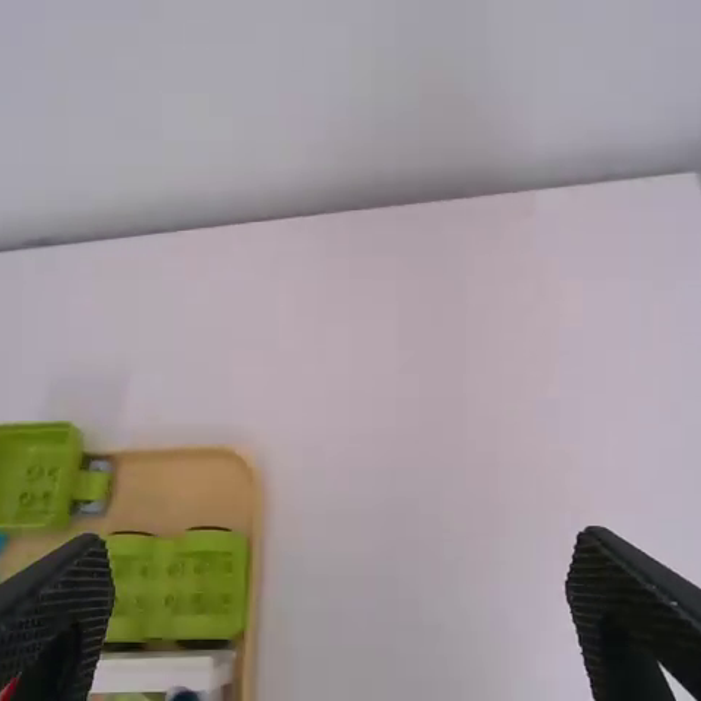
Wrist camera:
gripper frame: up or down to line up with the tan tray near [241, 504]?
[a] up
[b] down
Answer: b
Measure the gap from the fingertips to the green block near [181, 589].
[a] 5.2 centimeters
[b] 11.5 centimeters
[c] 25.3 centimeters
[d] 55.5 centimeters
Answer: c
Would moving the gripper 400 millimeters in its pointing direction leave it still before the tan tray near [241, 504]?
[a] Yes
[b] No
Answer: b
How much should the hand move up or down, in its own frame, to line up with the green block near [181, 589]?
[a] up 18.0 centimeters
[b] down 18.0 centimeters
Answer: b
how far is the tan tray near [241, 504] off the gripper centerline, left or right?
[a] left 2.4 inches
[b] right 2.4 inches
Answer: a
